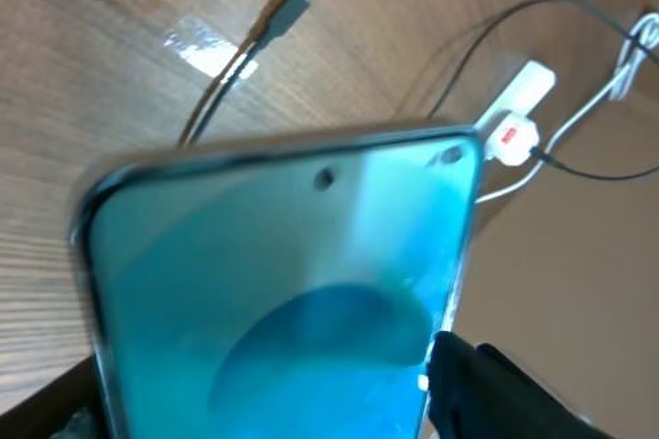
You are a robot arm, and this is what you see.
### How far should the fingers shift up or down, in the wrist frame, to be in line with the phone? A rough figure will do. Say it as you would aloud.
up by three centimetres

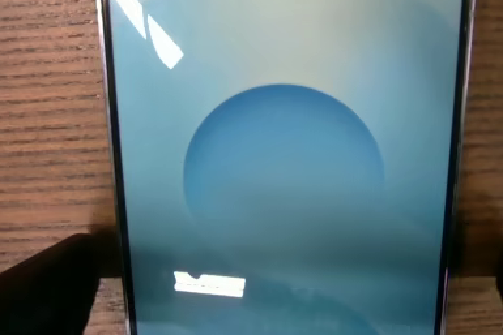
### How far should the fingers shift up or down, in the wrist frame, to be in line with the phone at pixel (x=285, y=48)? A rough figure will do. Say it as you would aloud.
up by five centimetres

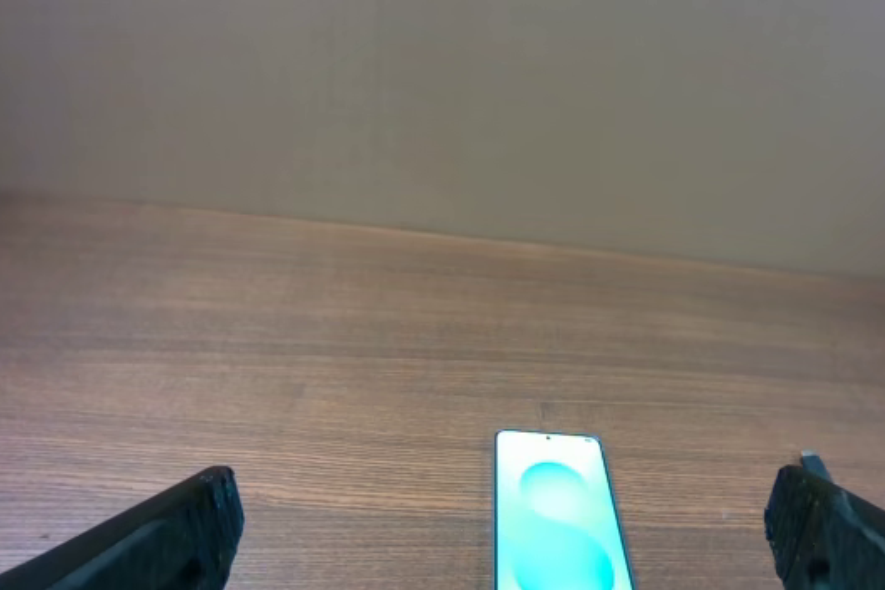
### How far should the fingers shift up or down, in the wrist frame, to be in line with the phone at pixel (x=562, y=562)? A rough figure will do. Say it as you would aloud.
down by seventeen centimetres

